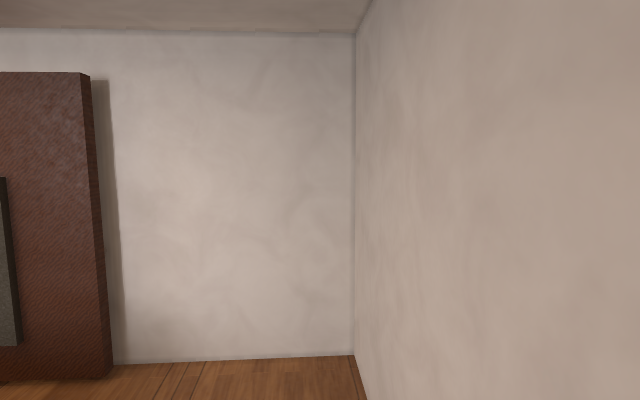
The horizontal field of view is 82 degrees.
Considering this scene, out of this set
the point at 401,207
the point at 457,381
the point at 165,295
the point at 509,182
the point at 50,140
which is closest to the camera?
the point at 509,182

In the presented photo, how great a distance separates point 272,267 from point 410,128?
6.090 ft

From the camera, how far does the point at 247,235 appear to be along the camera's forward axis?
2960 millimetres

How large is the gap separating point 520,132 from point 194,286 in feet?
9.03

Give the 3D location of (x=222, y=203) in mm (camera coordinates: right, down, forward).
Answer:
(-765, 27, 2915)

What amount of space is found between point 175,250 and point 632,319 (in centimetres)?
289.1

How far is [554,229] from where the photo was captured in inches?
27.13

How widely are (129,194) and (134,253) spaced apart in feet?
1.53

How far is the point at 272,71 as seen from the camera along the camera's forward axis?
2816mm

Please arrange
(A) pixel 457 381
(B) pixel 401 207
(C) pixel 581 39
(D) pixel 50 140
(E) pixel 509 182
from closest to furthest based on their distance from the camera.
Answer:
(C) pixel 581 39 → (E) pixel 509 182 → (A) pixel 457 381 → (B) pixel 401 207 → (D) pixel 50 140

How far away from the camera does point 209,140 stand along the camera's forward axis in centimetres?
284.8

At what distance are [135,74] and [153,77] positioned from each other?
13.0 cm

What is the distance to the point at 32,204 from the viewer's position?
2.60 m

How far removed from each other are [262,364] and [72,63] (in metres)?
2.71

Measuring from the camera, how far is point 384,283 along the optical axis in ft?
6.66

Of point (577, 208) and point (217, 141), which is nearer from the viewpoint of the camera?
point (577, 208)

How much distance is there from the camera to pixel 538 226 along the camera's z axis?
0.73 m

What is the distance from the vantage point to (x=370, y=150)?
2.35m

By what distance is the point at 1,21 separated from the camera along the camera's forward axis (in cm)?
253.2

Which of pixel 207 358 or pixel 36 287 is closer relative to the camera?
pixel 36 287

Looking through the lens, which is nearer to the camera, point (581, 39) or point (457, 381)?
point (581, 39)

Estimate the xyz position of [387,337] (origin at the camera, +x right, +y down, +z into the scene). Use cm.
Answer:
(35.9, 73.2, 197.9)

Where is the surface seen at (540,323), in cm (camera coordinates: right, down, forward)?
(43.5, 24.3, 73.3)
